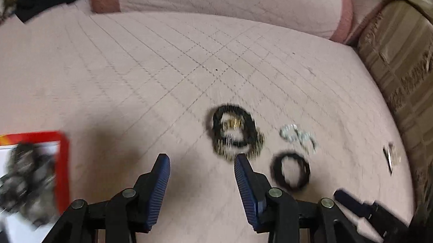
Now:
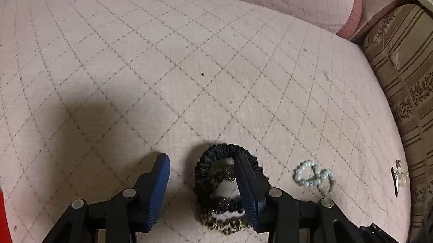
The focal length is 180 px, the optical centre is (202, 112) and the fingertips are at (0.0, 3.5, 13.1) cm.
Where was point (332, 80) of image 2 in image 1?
[317, 74]
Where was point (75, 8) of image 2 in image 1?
[121, 25]
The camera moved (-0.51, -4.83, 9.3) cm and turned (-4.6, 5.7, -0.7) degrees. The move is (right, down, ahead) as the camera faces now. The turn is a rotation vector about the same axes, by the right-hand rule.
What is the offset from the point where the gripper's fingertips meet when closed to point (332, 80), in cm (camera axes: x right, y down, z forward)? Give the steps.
Same point in image 1: (317, 74)
Lens distortion: too large to triangulate
Estimated depth: about 23.2 cm
Right of the camera: about 21.0 cm
Down from the camera: about -5.1 cm
Offset = (right, down, depth) - fingertips = (21.0, -5.1, 23.2) - (0.0, 3.5, 13.1) = (21.0, -8.6, 10.1) cm
Between the fingers? no
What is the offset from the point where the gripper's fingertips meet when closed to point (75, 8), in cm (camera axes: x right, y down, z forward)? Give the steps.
Same point in image 1: (121, 25)
Lens distortion: too large to triangulate
Estimated depth: about 17.7 cm
Right of the camera: about -18.4 cm
Down from the camera: about -15.0 cm
Offset = (right, down, depth) - fingertips = (-18.4, -15.0, 17.7) - (0.0, 3.5, 13.1) = (-18.4, -18.5, 4.6) cm
Between the fingers? no
